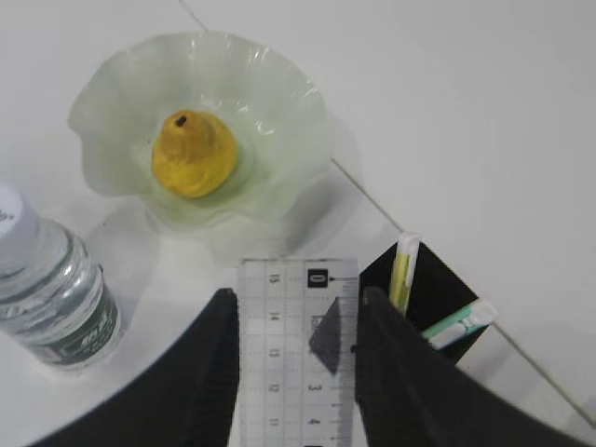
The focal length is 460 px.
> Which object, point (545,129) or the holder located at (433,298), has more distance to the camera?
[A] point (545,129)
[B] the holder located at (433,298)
A
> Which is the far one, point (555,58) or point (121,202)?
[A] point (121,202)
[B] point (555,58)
B
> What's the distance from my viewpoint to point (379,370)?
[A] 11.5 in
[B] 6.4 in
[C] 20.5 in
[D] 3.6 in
D
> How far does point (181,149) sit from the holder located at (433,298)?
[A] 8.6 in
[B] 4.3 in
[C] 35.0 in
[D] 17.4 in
A
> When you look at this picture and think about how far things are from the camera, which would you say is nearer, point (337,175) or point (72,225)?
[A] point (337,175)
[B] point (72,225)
B
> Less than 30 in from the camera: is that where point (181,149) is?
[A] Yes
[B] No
A
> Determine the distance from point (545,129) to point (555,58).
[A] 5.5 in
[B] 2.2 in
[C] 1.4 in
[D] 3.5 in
A
